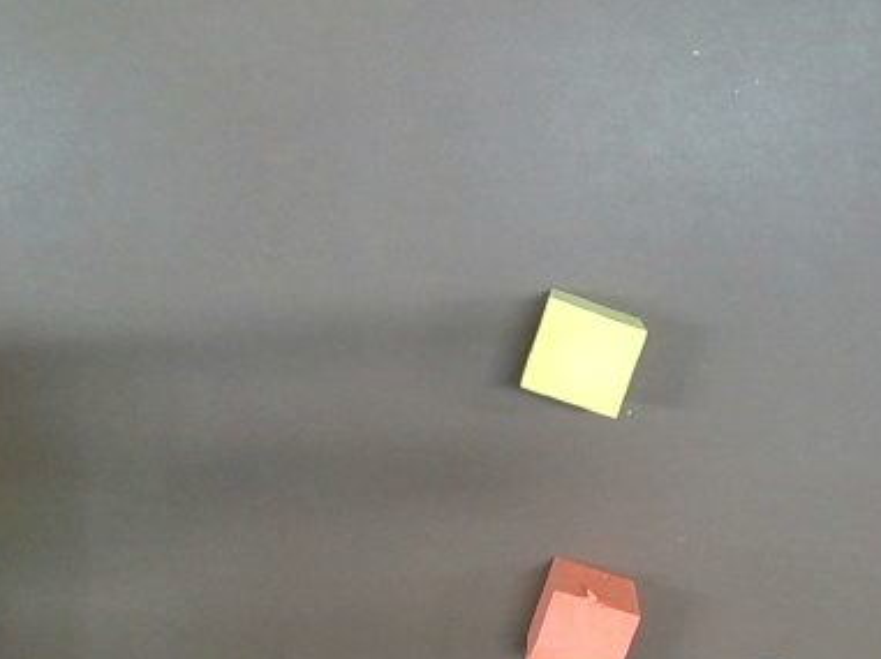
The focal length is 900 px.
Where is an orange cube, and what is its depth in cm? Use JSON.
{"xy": [586, 620], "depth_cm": 57.4}
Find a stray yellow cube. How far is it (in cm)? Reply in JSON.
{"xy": [586, 350], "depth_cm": 54.5}
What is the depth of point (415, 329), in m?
0.605
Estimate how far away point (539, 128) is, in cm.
57.9
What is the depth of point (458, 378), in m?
0.610
